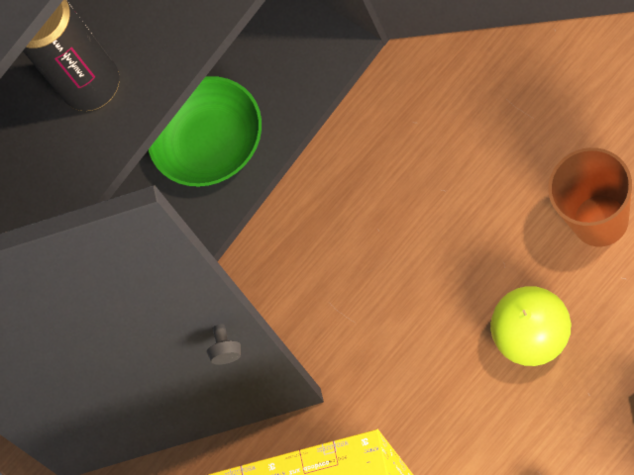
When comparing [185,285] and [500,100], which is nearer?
[185,285]

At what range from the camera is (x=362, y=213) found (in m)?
1.99

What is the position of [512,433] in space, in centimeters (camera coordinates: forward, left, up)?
(188.5, -17.3, -17.4)

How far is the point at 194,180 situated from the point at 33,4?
481 mm

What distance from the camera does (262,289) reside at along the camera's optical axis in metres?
1.99

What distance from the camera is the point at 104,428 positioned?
1867 mm

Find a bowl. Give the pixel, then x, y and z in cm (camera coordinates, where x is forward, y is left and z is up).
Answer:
[209, 135], at (203.9, 10.3, 9.8)

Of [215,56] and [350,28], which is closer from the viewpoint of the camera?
[215,56]

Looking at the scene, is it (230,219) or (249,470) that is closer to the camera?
(249,470)

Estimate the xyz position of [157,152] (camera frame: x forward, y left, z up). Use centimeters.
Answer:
(202.8, 15.3, 8.1)

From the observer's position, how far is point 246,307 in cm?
168.8

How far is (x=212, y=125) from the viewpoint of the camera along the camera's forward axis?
204.2 centimetres

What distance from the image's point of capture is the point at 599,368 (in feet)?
6.19

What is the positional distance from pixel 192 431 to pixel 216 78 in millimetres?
346

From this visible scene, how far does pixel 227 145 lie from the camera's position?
6.661 ft

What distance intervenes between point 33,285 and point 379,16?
574 millimetres

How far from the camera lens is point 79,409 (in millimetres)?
1808

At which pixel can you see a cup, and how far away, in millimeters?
[592,195], 1939 millimeters

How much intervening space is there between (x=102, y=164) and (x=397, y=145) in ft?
1.14
